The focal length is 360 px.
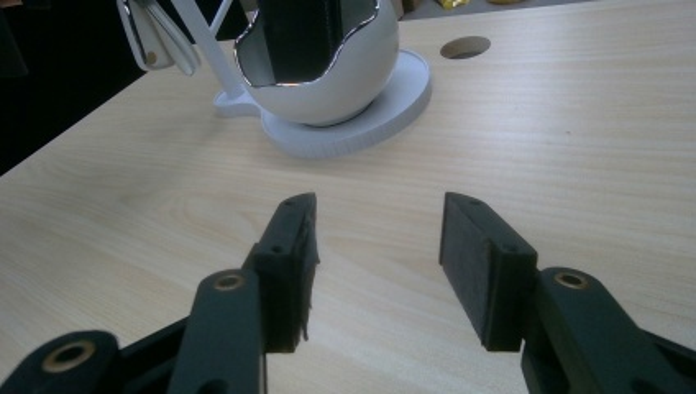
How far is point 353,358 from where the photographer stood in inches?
6.98

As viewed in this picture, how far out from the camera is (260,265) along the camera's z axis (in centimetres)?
7.3

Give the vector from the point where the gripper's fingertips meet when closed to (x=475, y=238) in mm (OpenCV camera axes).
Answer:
(20, 3, -32)

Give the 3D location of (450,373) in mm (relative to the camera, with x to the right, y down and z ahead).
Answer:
(46, 79, 159)

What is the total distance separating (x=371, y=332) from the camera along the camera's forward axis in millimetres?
184

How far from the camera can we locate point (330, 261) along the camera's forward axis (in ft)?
0.733

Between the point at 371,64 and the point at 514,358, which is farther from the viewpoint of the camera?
the point at 371,64

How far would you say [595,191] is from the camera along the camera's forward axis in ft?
0.666

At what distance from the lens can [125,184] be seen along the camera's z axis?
0.371 meters

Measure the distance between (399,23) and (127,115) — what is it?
1.328 ft

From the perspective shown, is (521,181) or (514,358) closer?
(514,358)

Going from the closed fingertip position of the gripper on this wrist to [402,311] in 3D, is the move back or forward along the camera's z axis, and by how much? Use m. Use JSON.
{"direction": "forward", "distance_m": 0.074}

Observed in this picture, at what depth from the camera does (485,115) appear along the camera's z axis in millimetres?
278

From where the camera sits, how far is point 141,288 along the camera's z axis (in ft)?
0.843

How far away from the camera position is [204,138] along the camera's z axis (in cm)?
39.1

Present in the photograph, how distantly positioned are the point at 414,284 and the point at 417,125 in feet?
0.483

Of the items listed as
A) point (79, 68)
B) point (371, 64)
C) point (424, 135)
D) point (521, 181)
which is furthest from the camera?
point (79, 68)

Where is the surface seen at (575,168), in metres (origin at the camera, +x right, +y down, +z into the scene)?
(0.140, -0.018, 0.218)

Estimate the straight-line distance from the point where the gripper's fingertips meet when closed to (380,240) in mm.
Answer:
114

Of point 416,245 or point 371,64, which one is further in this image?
point 371,64

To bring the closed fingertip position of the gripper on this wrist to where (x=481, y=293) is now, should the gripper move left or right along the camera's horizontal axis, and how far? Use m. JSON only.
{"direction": "right", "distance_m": 0.020}

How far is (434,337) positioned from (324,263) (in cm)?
8.0

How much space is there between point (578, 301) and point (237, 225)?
0.246 m

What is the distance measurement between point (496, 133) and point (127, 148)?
41.9cm

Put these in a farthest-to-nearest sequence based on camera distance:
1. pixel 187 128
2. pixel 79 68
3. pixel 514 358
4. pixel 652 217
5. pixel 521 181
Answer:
pixel 79 68 > pixel 187 128 > pixel 521 181 > pixel 652 217 > pixel 514 358

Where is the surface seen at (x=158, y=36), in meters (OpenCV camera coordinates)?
(-0.178, -0.151, 0.335)
